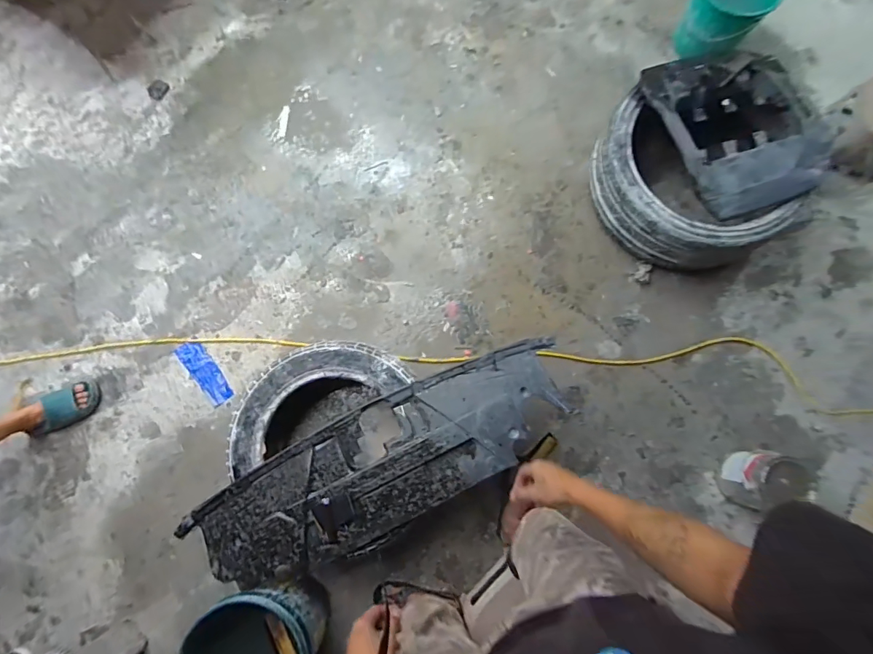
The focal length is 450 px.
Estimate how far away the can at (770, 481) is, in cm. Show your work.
Endpoints: (717, 481), (811, 481)
Real size ≈ 27.8 cm
Size in pixels = 811 - 717 = 94 px
Distance = focal length × real size / size in pixels = 450 × 27.8 / 94 = 133.1 cm
